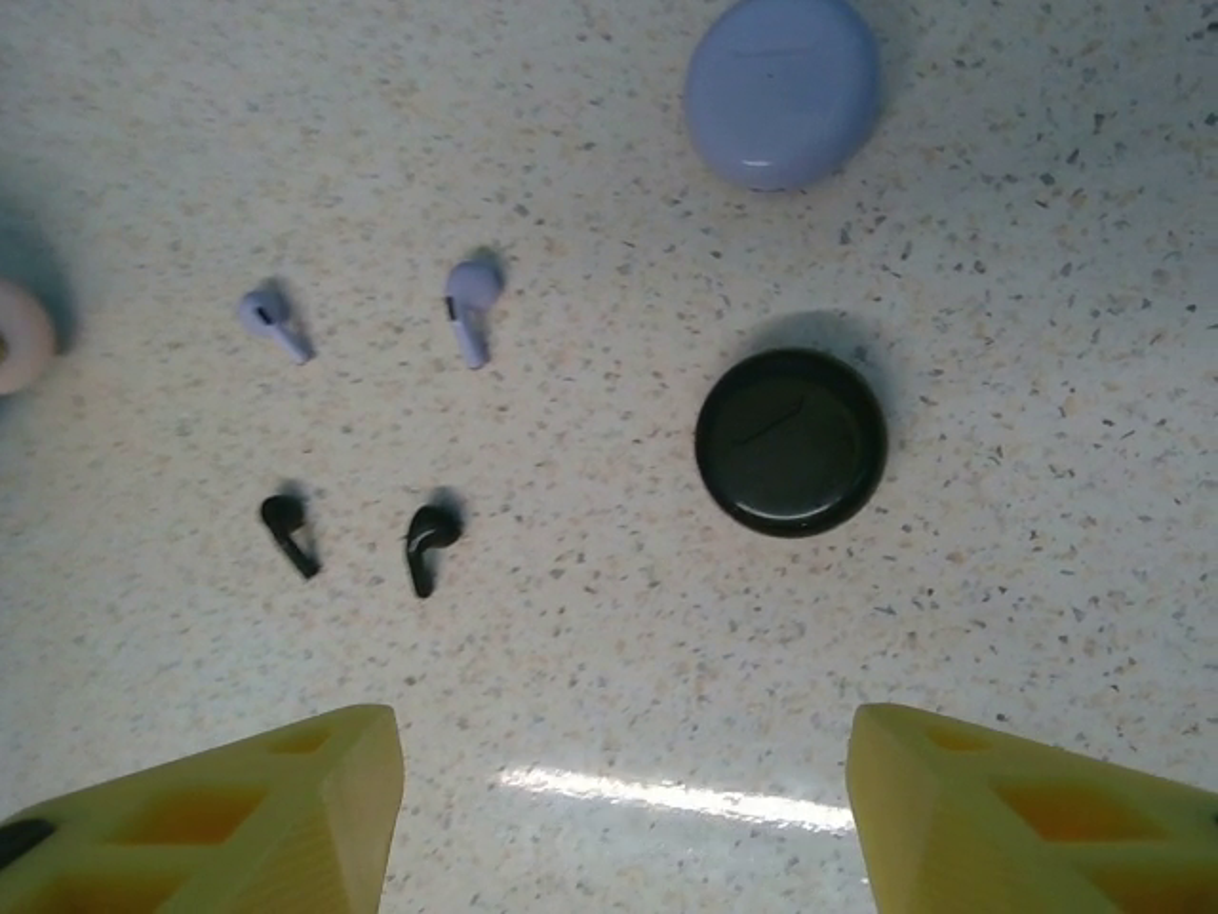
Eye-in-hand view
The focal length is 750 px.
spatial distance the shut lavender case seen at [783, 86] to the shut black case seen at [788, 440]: 3.4 inches
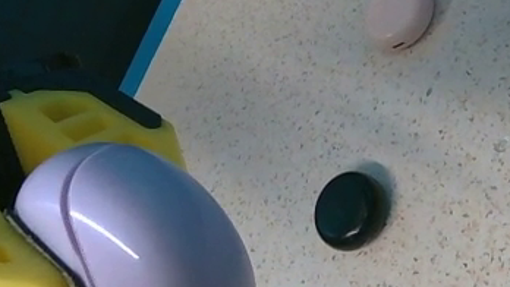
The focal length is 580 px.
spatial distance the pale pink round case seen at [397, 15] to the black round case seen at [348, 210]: 5.1 inches
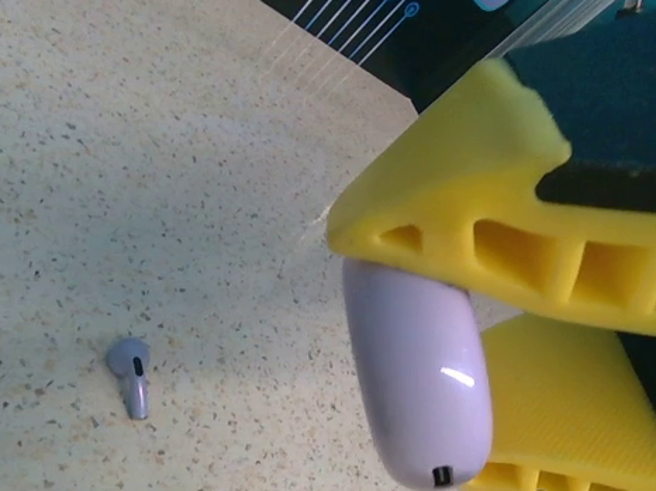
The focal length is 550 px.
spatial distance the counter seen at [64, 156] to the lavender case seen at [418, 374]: 9.5 inches
